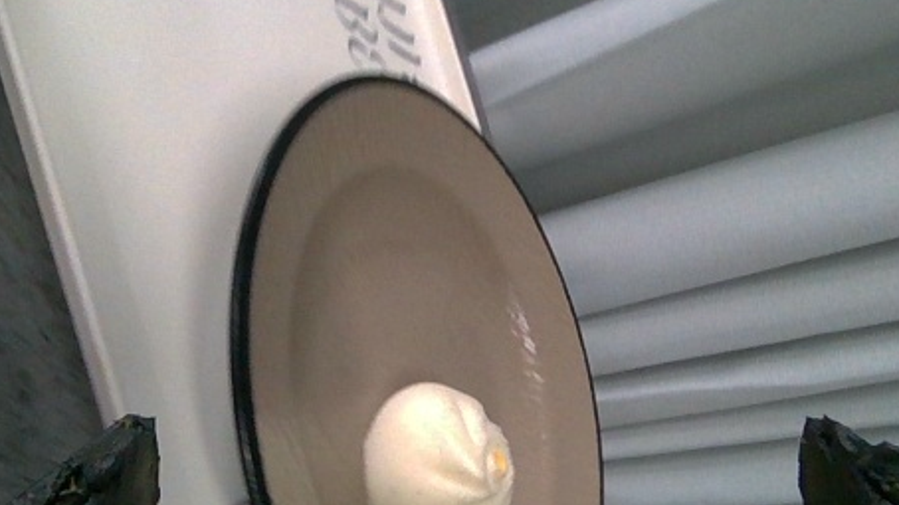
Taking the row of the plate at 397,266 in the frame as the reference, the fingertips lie below it.
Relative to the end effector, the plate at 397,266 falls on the left.
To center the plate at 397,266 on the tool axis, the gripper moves 1.0 cm left and 8.4 cm down.
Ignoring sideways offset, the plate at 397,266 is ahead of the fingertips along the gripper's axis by 19.0 cm.
